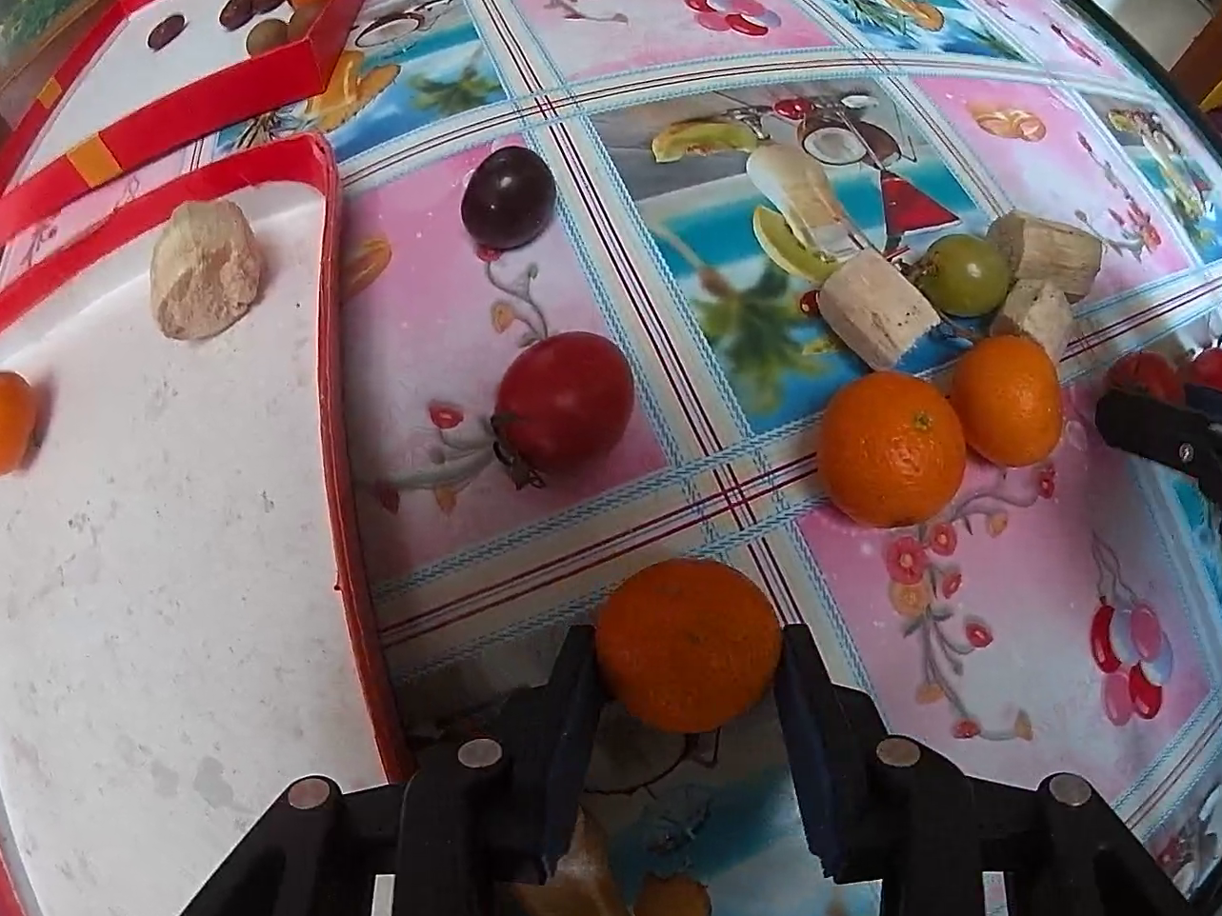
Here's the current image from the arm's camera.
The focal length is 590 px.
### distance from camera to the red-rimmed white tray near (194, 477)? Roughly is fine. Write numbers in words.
five inches

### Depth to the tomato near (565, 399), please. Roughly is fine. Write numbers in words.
five inches

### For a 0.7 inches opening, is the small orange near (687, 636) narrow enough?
no

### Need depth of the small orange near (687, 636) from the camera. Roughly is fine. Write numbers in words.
four inches

